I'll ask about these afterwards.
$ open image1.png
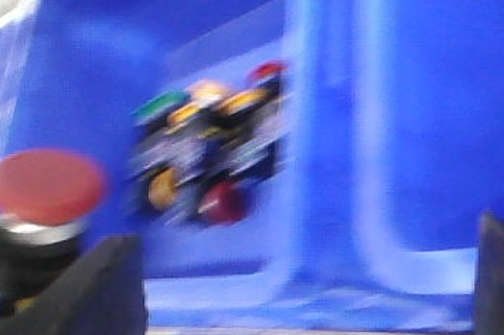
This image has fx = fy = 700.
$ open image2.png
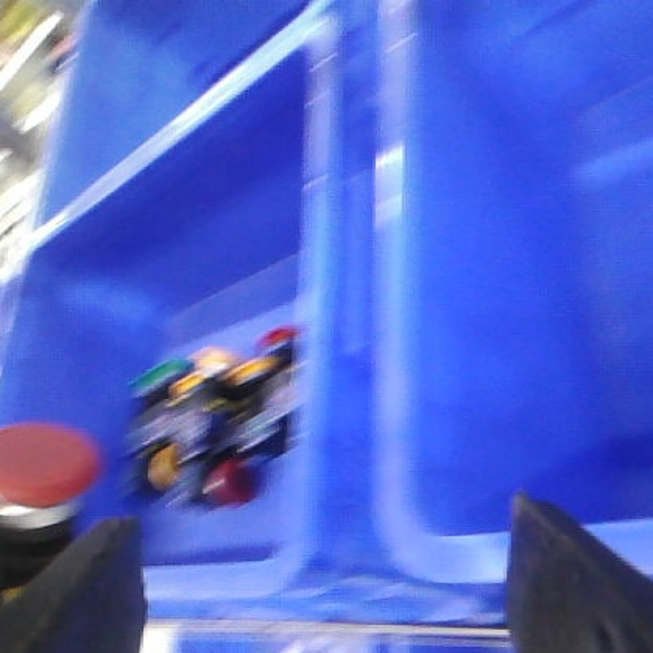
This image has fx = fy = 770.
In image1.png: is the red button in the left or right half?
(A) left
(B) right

A

